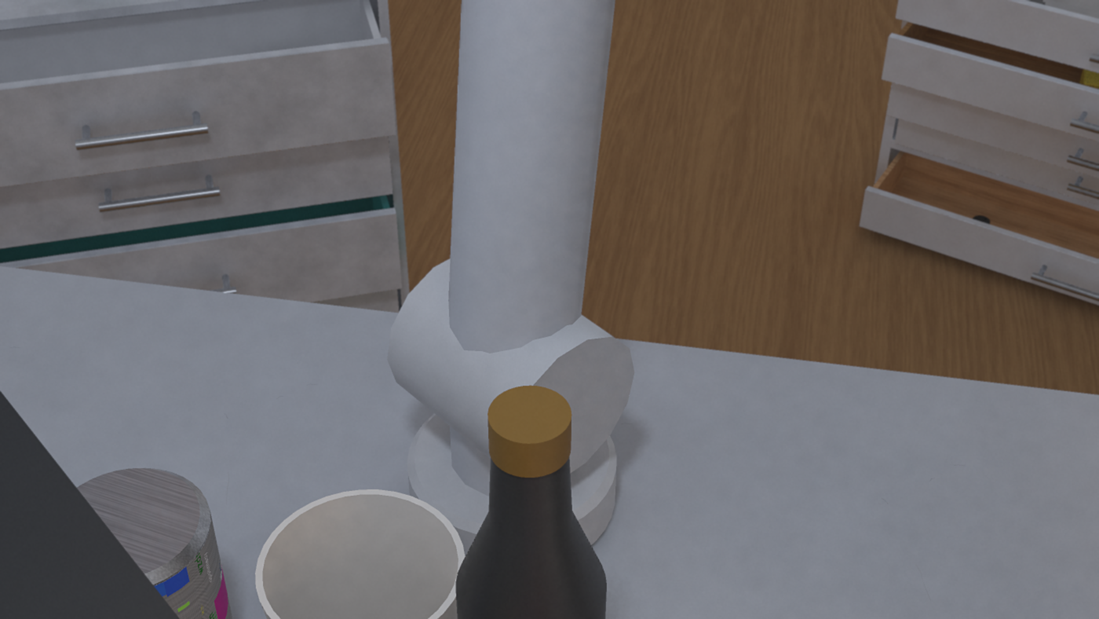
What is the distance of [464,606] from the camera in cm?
58.2

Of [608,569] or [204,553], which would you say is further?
[608,569]

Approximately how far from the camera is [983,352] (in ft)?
7.12

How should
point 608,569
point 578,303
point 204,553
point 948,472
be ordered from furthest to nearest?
point 948,472
point 608,569
point 578,303
point 204,553

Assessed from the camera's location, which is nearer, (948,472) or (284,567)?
(284,567)

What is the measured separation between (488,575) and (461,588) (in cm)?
2.2

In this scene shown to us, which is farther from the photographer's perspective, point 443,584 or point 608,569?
point 608,569

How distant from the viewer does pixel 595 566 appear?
58.4 centimetres

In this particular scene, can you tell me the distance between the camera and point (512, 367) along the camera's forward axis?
704mm

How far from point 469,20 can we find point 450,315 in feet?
0.52

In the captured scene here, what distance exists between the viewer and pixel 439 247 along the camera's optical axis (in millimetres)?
2361

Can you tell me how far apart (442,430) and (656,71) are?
204.3 centimetres

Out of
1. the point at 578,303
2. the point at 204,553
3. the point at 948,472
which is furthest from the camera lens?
the point at 948,472

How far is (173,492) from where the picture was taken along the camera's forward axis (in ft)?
2.21

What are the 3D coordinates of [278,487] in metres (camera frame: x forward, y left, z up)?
(0.825, 0.149, -0.098)

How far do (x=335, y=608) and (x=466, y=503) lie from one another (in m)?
0.10

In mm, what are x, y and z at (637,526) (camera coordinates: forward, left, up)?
(803, -47, -116)

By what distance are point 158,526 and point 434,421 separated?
19.6 centimetres

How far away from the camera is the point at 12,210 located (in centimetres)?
166.8

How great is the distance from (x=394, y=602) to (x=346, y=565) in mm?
32

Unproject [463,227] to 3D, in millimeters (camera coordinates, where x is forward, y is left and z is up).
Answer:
(686, 39, 38)

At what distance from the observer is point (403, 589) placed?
0.70m

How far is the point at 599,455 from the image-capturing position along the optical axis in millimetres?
795
